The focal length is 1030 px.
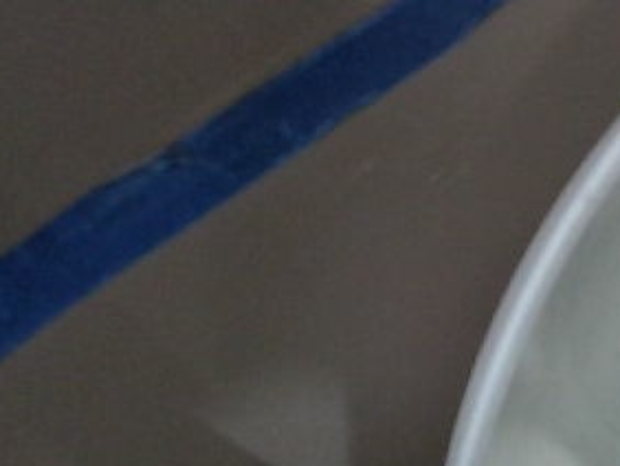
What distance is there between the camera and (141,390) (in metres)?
0.14

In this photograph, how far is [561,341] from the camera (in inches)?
6.21

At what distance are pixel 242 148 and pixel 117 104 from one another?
1.6cm

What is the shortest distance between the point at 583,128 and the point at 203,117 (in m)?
0.06

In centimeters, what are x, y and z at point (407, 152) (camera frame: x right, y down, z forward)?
(1.4, -1.1, 14.6)

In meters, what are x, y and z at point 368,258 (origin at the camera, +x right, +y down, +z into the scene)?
(0.008, 0.004, 0.147)

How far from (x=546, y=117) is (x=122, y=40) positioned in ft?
0.20

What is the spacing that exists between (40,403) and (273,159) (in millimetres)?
43

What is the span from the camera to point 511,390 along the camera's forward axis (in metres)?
0.15

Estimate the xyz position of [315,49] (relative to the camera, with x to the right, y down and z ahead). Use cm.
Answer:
(0.1, -2.4, 13.9)

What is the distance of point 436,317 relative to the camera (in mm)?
152

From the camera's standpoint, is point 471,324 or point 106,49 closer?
point 106,49

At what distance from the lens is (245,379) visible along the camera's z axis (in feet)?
0.47

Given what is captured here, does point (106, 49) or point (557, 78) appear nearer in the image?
point (106, 49)

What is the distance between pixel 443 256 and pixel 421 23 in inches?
1.31

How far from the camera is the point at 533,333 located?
15.4cm

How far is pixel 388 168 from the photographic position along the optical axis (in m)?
0.14

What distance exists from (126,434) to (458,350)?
0.05 metres

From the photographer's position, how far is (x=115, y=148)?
0.437 feet

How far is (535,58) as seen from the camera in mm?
149
